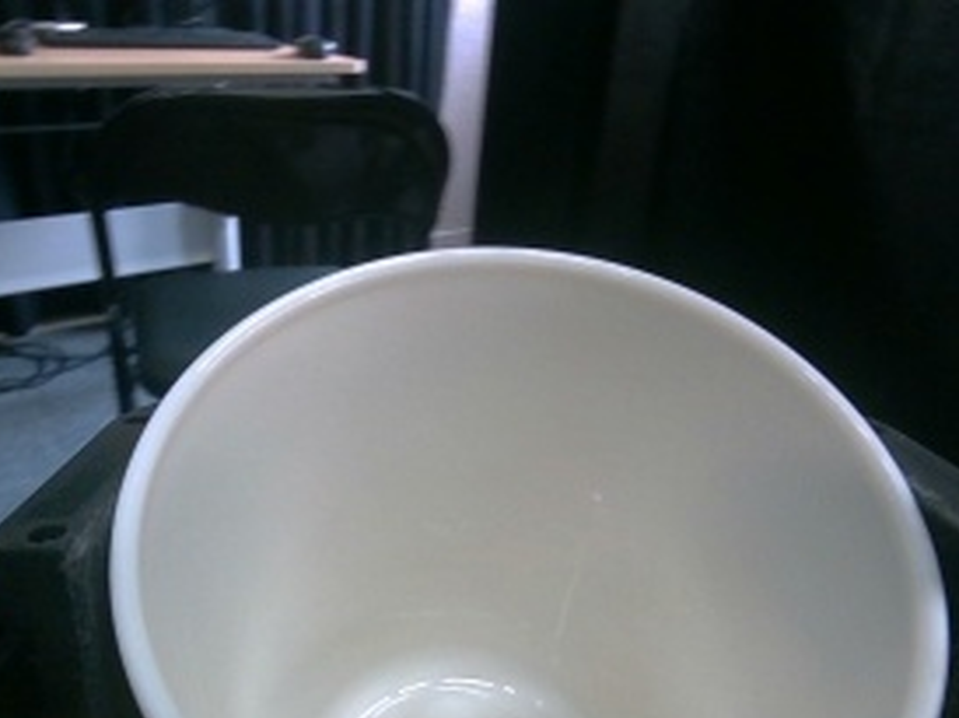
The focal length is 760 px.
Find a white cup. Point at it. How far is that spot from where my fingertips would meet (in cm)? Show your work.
Where the fingertips would meet: at (484, 471), depth ≈ 11.4 cm
White cup: at (526, 579), depth ≈ 11.4 cm
Forward = object depth − fingertip depth = 11.4 − 11.4 = 0.0 cm
Right of the fingertips ≈ 0.6 cm
Down from the fingertips ≈ 1.6 cm
Straight-line distance = √(forward² + right² + down²) = √(0.0² + 0.6² + 1.6²) = 1.7 cm
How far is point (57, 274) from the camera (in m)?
1.666
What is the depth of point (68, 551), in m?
0.066
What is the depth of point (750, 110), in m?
1.168
